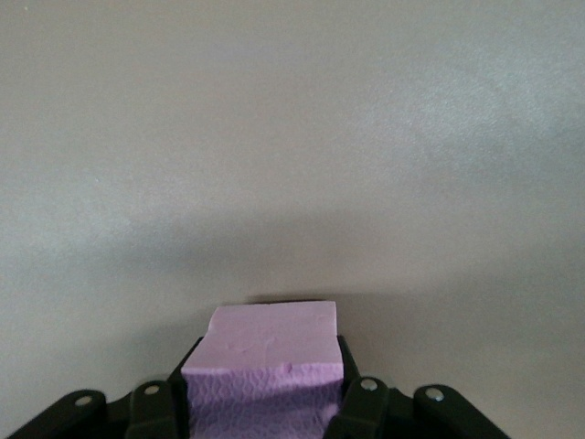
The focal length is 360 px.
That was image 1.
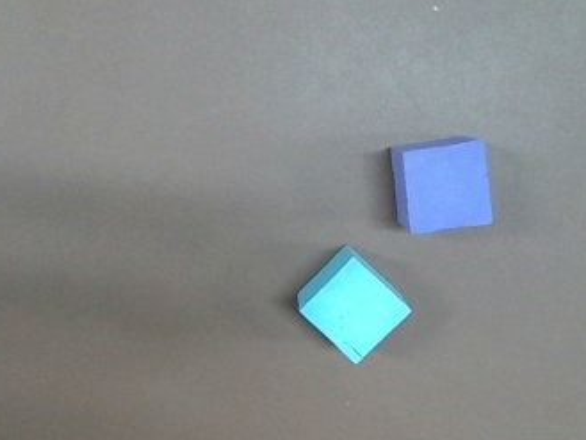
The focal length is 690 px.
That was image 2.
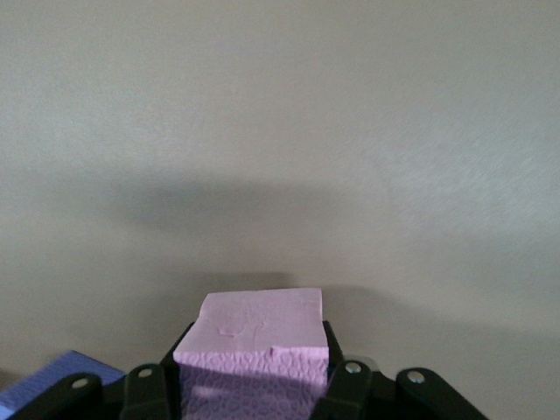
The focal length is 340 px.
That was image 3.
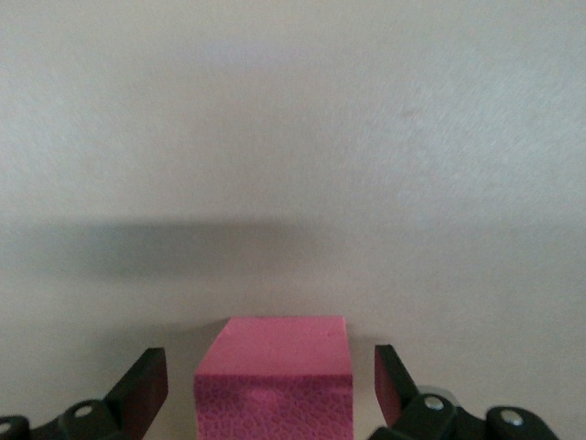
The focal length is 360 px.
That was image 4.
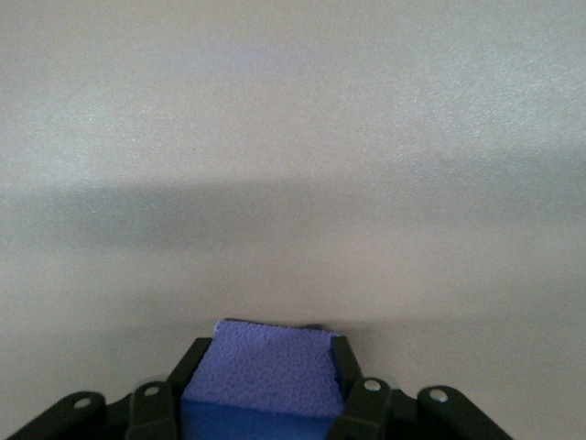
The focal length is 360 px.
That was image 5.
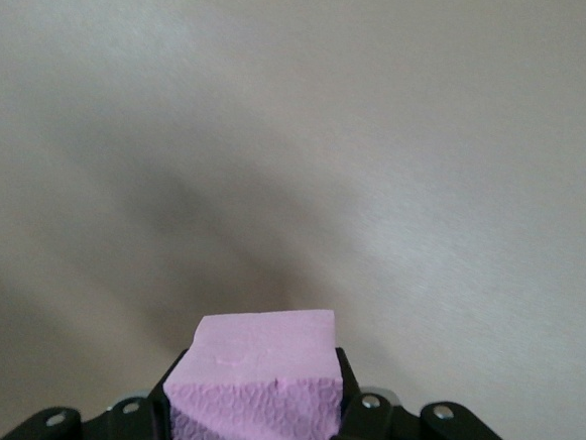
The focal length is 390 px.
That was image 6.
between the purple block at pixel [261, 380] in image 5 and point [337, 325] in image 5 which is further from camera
point [337, 325] in image 5
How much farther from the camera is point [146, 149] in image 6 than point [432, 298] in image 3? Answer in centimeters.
3.2 cm
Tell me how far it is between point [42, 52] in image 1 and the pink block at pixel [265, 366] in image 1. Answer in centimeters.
around 21.0 cm
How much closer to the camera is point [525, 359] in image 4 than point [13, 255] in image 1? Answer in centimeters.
3.2 cm
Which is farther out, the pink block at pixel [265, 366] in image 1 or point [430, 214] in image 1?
point [430, 214] in image 1
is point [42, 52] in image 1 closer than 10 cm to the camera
nope
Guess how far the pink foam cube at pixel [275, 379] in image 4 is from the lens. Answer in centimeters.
around 12.6 cm
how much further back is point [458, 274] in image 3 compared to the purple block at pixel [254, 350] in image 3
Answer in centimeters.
around 7.6 cm
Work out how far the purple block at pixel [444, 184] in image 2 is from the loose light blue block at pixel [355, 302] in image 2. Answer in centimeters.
around 10.7 cm
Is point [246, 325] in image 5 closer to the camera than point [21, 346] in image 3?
yep
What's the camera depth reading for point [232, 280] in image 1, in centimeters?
around 19.6 cm
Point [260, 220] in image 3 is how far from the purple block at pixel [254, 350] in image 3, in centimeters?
around 10.2 cm
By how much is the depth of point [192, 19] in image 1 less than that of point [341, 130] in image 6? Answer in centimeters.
4.4 cm
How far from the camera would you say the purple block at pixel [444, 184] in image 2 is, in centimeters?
around 50.5 cm
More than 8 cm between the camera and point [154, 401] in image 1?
yep
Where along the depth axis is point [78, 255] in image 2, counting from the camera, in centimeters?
around 56.8 cm
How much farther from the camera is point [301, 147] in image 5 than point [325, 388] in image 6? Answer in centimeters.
3.7 cm
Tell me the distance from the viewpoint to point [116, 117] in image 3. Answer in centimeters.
around 22.6 cm
